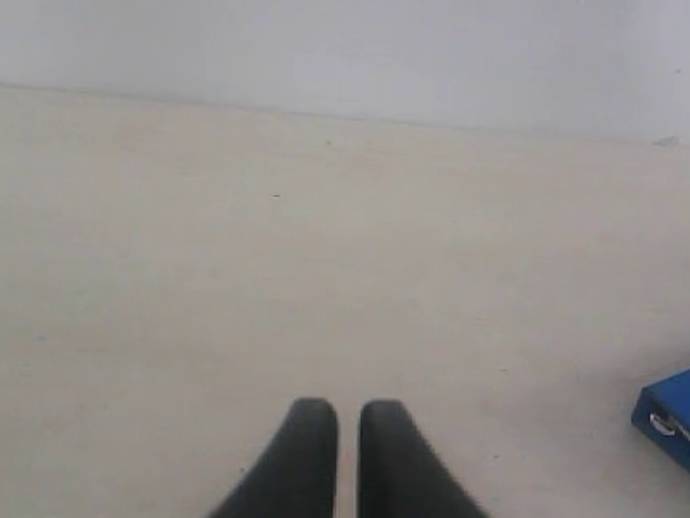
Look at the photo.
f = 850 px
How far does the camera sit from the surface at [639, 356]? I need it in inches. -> 18.1
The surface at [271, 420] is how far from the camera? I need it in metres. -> 0.385
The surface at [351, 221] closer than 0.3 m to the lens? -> No.
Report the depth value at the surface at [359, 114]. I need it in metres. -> 0.668
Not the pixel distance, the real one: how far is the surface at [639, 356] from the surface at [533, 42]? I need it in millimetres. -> 282
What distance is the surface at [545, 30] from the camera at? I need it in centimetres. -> 63.5
